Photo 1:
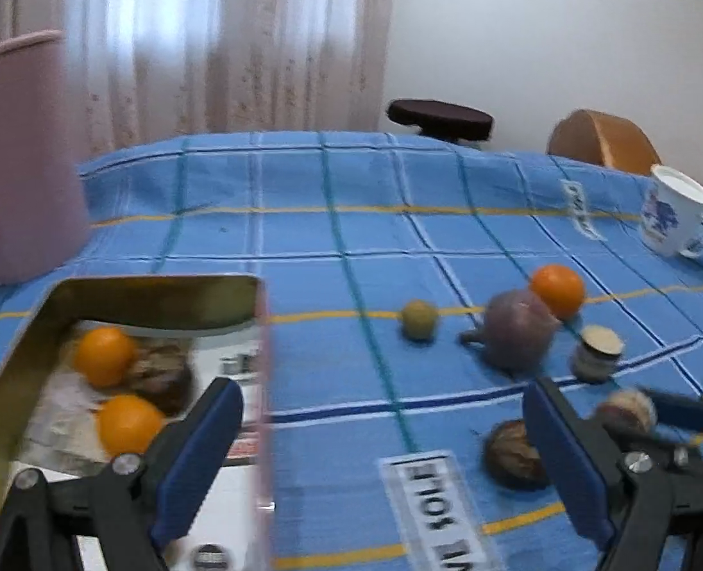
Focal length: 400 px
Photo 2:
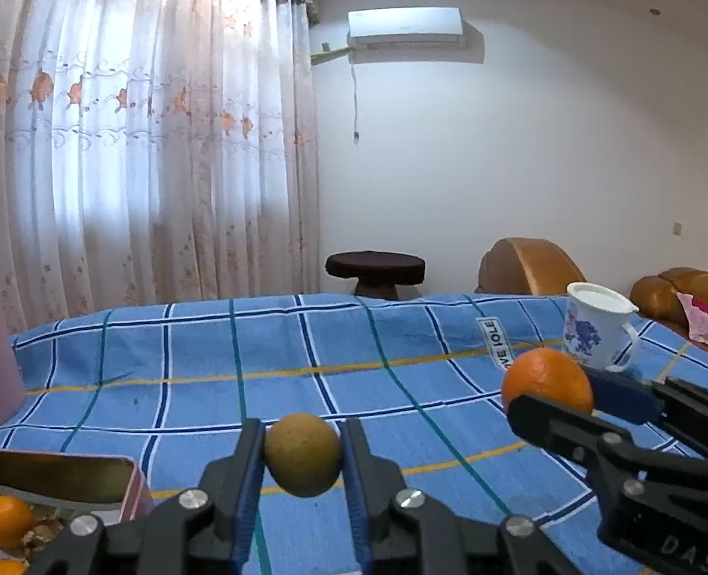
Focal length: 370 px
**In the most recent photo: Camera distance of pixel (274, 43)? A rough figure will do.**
1851 mm, roughly.

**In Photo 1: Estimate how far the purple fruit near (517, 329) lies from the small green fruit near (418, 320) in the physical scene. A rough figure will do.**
My estimate is 64 mm.

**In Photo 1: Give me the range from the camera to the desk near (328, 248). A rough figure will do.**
Close to 337 mm.

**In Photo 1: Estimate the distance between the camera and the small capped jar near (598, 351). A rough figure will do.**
Roughly 209 mm.

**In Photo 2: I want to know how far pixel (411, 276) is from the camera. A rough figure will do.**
2131 mm, roughly.

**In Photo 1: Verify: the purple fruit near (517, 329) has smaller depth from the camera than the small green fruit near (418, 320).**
Yes.

